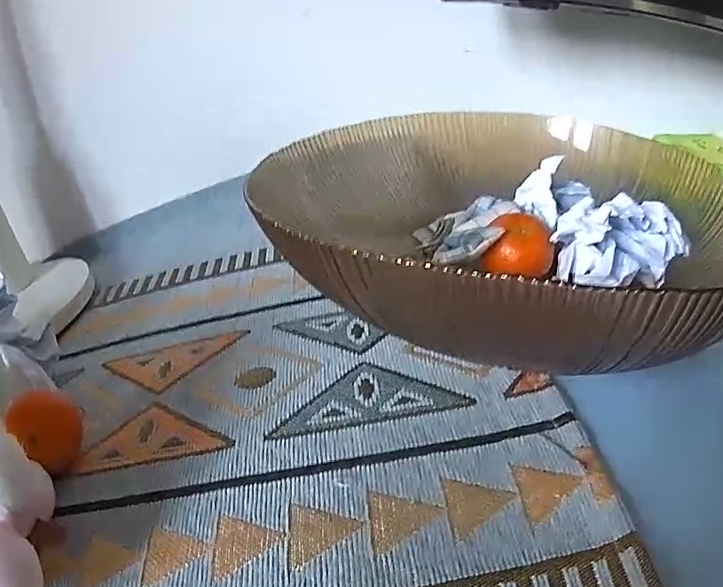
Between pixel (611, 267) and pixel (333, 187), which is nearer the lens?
pixel (611, 267)
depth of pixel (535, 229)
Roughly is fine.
277mm
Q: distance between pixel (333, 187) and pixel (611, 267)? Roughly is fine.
158mm
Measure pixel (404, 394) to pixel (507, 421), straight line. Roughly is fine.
45mm
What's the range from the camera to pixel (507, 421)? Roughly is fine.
205mm
